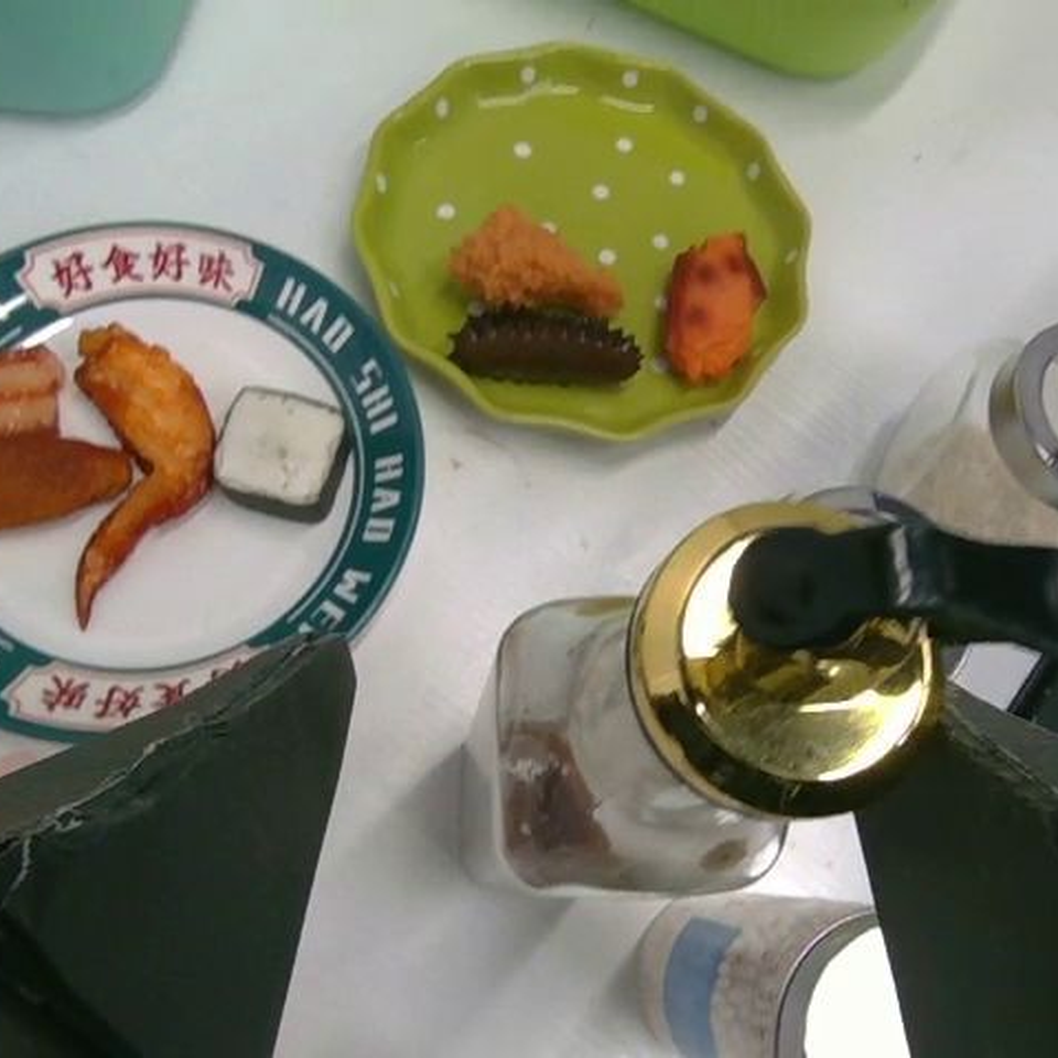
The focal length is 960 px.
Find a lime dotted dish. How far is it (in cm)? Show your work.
Position in the image: (560, 131)
Edges: (360, 196), (805, 285)
Size in pixels = √((805 − 360)² + (285 − 196)²) = 454 px
Real size ≈ 19.1 cm
Distance = focal length × real size / size in pixels = 960 × 19.1 / 454 = 40.4 cm
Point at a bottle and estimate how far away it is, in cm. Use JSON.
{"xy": [664, 737], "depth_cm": 10.0}
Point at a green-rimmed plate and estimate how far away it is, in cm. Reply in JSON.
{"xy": [236, 578], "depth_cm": 34.8}
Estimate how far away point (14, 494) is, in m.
0.33
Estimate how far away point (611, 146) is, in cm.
43.5
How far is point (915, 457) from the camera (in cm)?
37.8
